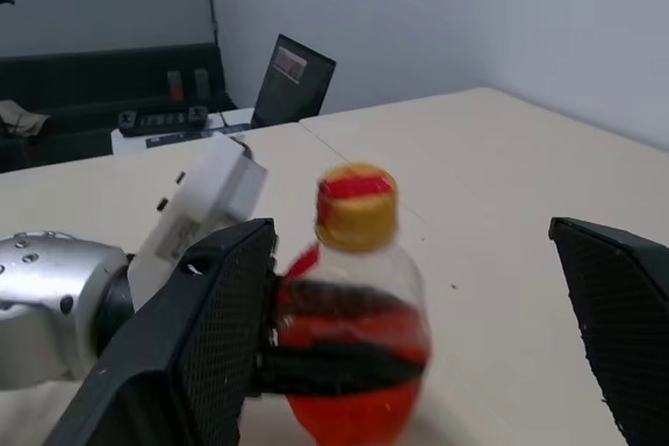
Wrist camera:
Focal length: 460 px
**Question:** With an aperture of 6 centimetres, is the gripper too narrow for the yellow cap at pixel (357, 194)?
**Answer:** Nope

**Question:** In camera-relative terms, what left/right, up/down and forward/back movement carries the bottle at pixel (352, 252) to the position of the yellow cap at pixel (357, 194)?
**Answer:** Right 0.2 centimetres; up 2.1 centimetres; back 0.7 centimetres

